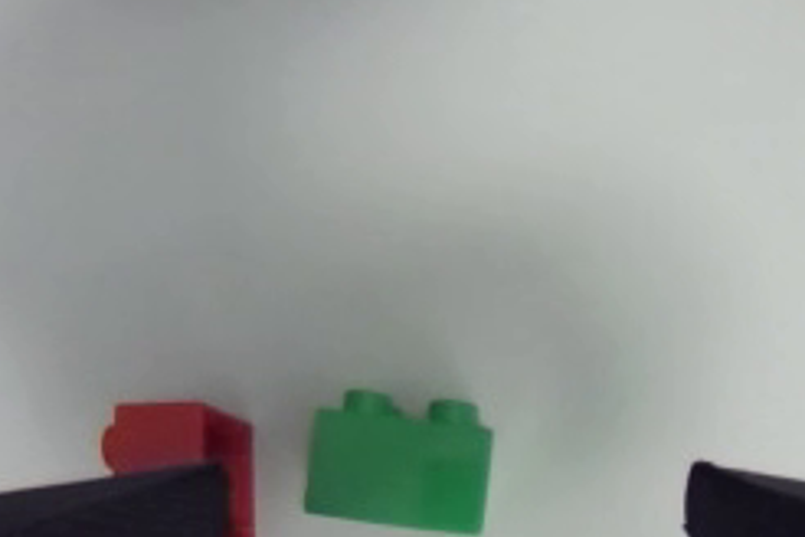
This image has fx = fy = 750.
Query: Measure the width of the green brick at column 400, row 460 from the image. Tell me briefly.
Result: 0.8 inches wide.
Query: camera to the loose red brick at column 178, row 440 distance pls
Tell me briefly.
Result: Depth: 5.0 inches.
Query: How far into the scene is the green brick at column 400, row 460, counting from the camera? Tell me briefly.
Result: I'd estimate 5.0 inches.
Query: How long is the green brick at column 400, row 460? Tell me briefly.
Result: Roughly 1.3 inches.
